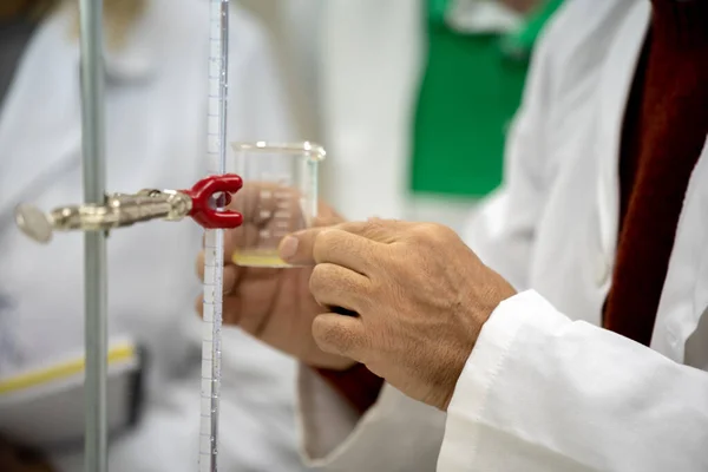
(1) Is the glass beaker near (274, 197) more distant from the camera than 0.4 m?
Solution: yes
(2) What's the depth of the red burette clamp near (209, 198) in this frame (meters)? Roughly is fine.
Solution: 0.66
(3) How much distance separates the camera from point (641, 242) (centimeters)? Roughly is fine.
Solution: 84
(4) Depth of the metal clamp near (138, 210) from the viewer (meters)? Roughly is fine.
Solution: 0.60
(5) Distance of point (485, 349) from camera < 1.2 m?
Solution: yes
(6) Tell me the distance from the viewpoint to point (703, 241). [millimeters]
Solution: 776
